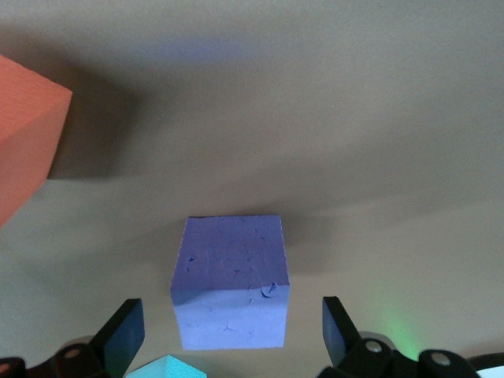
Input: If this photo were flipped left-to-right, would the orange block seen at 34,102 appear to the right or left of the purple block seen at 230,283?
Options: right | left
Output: right
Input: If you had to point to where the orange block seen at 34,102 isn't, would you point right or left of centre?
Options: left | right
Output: right
